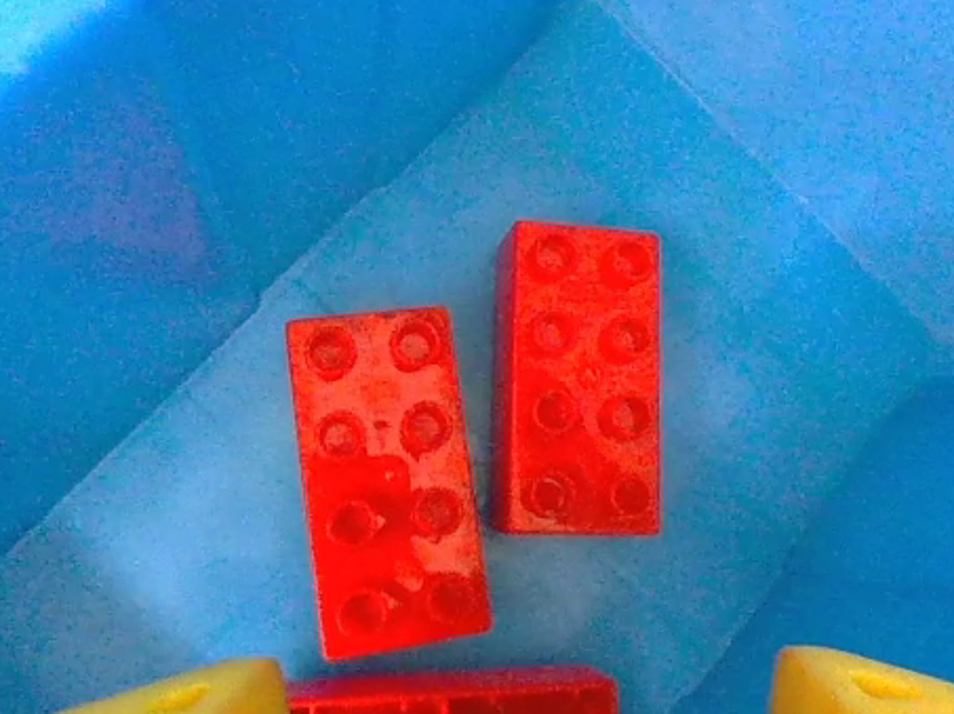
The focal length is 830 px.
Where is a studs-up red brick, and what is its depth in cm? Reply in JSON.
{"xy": [396, 548], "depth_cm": 15.3}
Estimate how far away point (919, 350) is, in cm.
20.7
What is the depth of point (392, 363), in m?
0.157
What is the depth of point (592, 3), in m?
0.197
